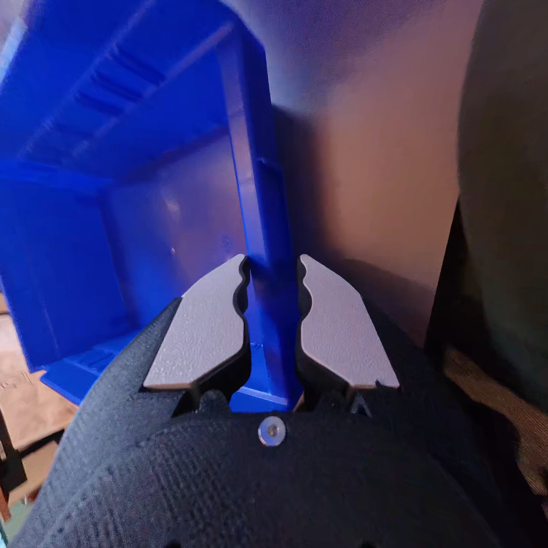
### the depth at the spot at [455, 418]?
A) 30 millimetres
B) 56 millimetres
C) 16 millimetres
B

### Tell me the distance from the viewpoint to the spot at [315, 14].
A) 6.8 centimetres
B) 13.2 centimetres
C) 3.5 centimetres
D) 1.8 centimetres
B

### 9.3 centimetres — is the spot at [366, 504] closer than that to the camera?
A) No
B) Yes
B

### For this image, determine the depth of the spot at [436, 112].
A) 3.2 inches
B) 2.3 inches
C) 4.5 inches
C

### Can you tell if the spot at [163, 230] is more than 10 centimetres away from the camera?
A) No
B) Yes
B

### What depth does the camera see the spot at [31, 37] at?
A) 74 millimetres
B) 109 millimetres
B

